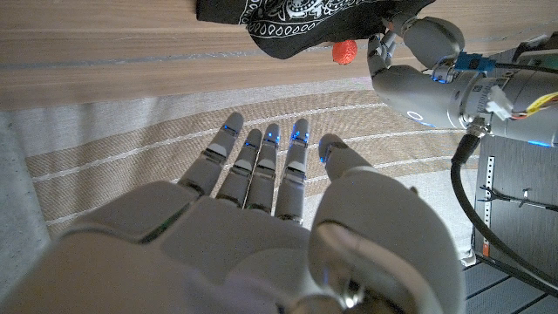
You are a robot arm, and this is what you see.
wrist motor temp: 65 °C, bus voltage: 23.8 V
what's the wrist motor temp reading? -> The wrist motor temp is 65 °C.
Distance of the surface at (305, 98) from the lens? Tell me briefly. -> Close to 659 mm.
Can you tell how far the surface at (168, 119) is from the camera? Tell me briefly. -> Estimated at 577 mm.
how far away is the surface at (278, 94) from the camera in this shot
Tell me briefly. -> 638 mm from the camera.
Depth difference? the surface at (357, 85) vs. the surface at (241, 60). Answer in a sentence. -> My estimate is 318 mm.
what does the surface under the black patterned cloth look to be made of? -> Light-coloured wood
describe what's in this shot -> A grey robot hand is open in the foreground over striped beige and white fabric, with a second robot hand near a small bumpy red object and a black patterned cloth on a wooden surface.
